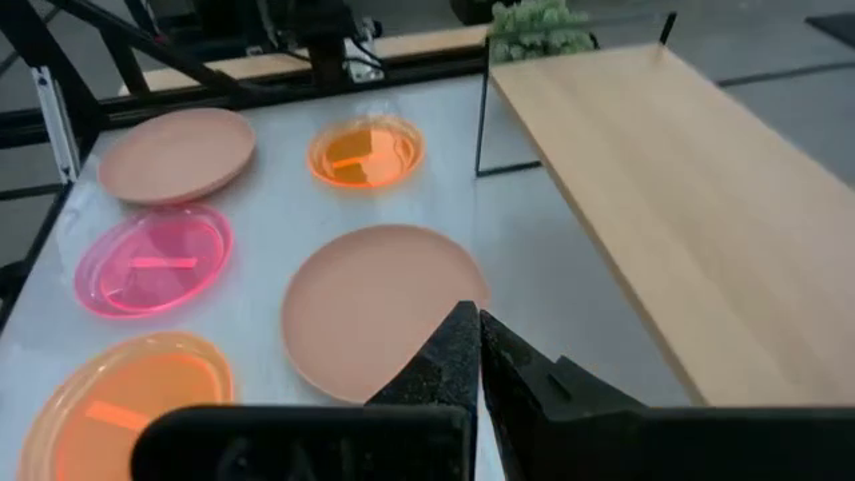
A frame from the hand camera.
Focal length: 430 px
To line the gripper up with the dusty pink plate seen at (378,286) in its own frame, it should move 0.06 metres to the left and 0.14 metres down.
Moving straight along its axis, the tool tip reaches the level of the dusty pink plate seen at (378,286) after 0.29 metres.
